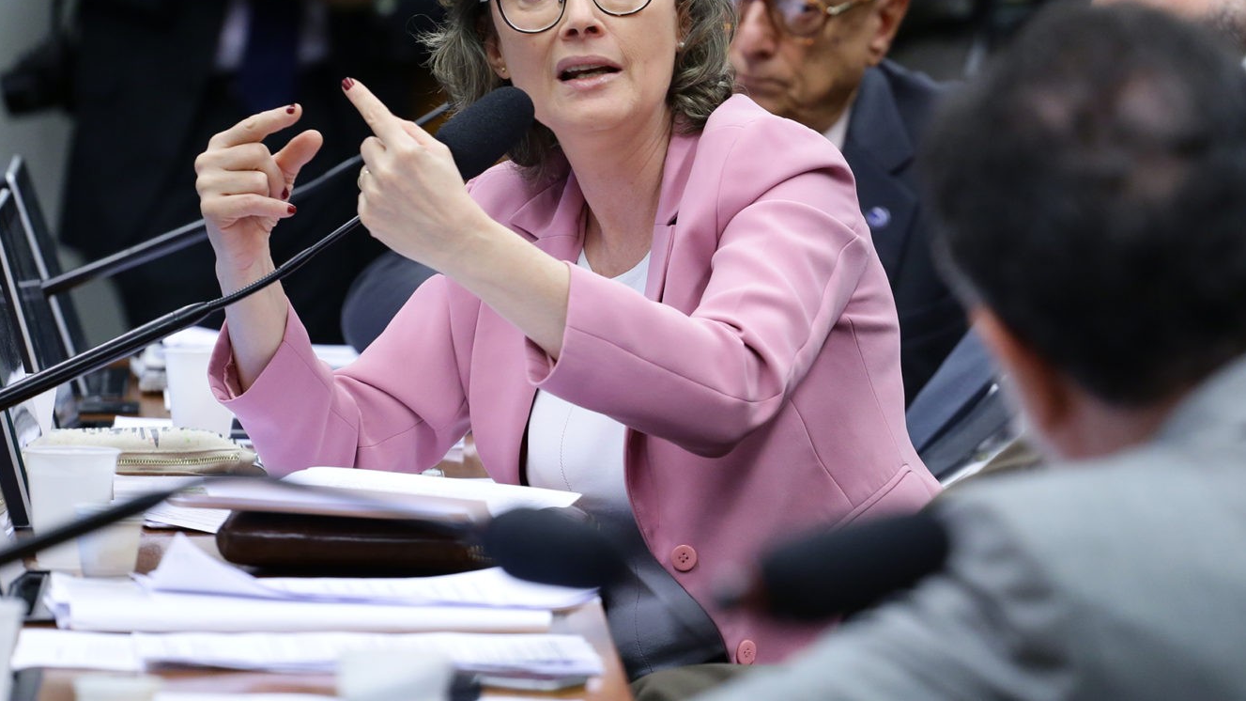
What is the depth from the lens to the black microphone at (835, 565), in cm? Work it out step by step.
Opposite edges: (718, 600), (949, 546)
Actual size across the view ≈ 13.3 cm
Apparent size = √((949 − 718)² + (600 − 546)²) = 237 px
Focal length ≈ 6230 px
Distance = focal length × actual size ÷ apparent size = 6230 × 13.3 ÷ 237 = 349.6 cm
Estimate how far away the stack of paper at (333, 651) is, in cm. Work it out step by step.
Opposite edges: (14, 651), (597, 658)
Actual size across the view ≈ 35.3 cm
Apparent size = √((597 − 14)² + (658 − 651)²) = 583 px
Distance = focal length × actual size ÷ apparent size = 6230 × 35.3 ÷ 583 = 377.2 cm
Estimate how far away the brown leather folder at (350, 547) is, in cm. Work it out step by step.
Opposite edges: (215, 543), (470, 543)
Actual size across the view ≈ 15.9 cm
Apparent size = 470 − 215 = 255 px
Distance = focal length × actual size ÷ apparent size = 6230 × 15.9 ÷ 255 = 388.5 cm
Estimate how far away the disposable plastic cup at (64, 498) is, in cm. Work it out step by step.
Opposite edges: (70, 447), (70, 572)
Actual size across the view ≈ 8.1 cm
Apparent size = 572 − 447 = 125 px
Distance = focal length × actual size ÷ apparent size = 6230 × 8.1 ÷ 125 = 403.7 cm
